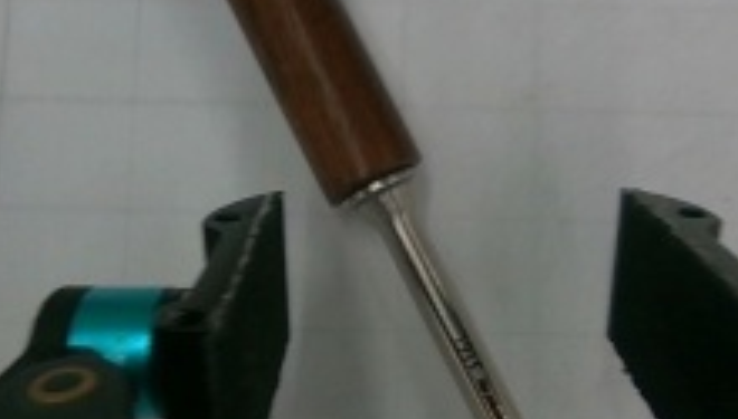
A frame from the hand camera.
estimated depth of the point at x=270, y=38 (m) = 0.11
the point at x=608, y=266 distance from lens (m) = 0.12
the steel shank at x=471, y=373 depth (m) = 0.12
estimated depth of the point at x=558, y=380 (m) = 0.12
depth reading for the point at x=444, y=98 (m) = 0.13
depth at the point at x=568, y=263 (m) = 0.12
